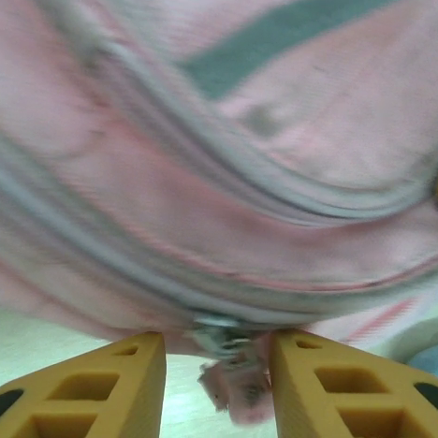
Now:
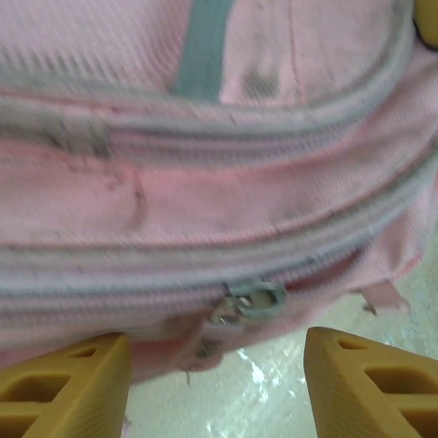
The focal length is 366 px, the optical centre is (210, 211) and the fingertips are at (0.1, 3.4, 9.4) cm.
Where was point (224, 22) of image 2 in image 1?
[274, 53]
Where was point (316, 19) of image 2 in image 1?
[360, 118]
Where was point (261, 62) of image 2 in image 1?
[278, 107]
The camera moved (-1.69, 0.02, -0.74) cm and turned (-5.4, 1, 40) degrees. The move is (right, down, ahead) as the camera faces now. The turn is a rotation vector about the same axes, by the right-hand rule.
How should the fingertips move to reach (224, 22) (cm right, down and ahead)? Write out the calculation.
In image 1: (274, 53)
Lens distortion: small
With the camera's turn undone = (274, 53) rotated by (5.4, -1, -40) degrees = (137, 10)
Parallax in x = 137 - 224 = -87 px
Pixels from centre = 137 - 210 = -73 px
Depth = (focal length × move right - pixels from centre × move ahead) / parallax = (366 × (-1.69) - (-73) × (-0.74)) / (-87) = (-618.54 - 54.02) / (-87) = -672.56 / (-87) = 7.7 cm
Right of the camera = (x - centre x) × depth / focal length = (224 - 210) × 7.7 / 366 = 0.3 cm
Down from the camera = (y - centre y) × depth / focal length = (22 - 211) × 7.7 / 366 = -4.0 cm
Offset = (right, down, depth) - fingertips = (0.3, -4.0, 7.7) - (0.1, 3.4, 9.4) = (0.2, -7.4, -1.7) cm
Between the fingers? no
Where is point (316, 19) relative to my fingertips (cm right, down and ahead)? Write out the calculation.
In image 1: (360, 118)
Lens distortion: small
With the camera's turn undone = (360, 118) rotated by (5.4, -1, -40) degrees = (249, 7)
Parallax in x = 249 - 316 = -67 px
Pixels from centre = 249 - 210 = 39 px
Depth = (focal length × move right - pixels from centre × move ahead) / parallax = (366 × (-1.69) - 39 × (-0.74)) / (-67) = (-618.54 - (-28.86)) / (-67) = -589.68 / (-67) = 8.8 cm
Right of the camera = (x - centre x) × depth / focal length = (316 - 210) × 8.8 / 366 = 2.5 cm
Down from the camera = (y - centre y) × depth / focal length = (19 - 211) × 8.8 / 366 = -4.6 cm
Offset = (right, down, depth) - fingertips = (2.5, -4.6, 8.8) - (0.1, 3.4, 9.4) = (2.4, -8.0, -0.6) cm
Between the fingers? no
